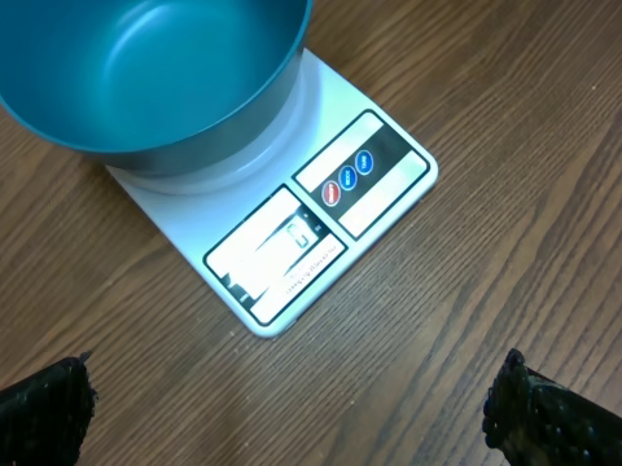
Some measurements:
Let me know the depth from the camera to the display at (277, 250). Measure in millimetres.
248
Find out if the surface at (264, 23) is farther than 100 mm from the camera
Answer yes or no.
Yes.
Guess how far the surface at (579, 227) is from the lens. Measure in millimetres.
259
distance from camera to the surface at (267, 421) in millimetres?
237
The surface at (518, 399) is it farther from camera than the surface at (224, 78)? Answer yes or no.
No.
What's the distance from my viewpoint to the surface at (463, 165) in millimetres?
276
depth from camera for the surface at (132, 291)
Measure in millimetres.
264
